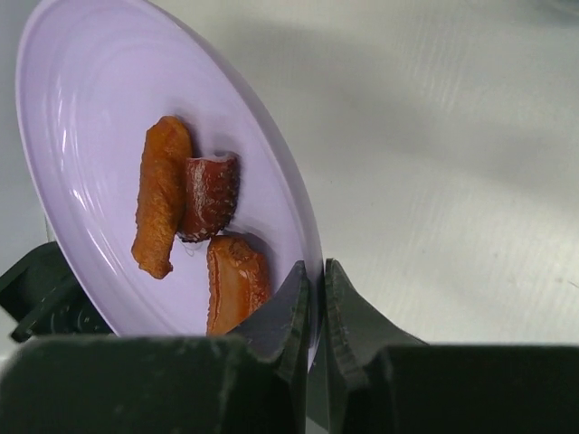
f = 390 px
The actual distance between the surface at [41, 106] and the surface at [467, 263] is close to 0.247 m.
The surface at [565, 35] has a depth from the camera of 0.178 m.
The camera is separated from the surface at [41, 106] by 0.199 m.
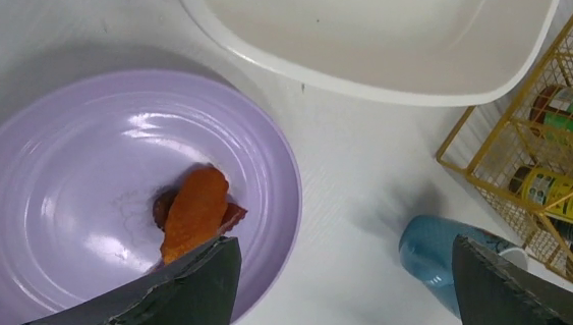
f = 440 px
The actual distance between the surface at [104, 260] and the surface at [42, 259] is close to 0.033 m.
The surface at [42, 259] has a depth from the camera of 0.277 m.
The camera is separated from the surface at [104, 260] by 0.296 m.
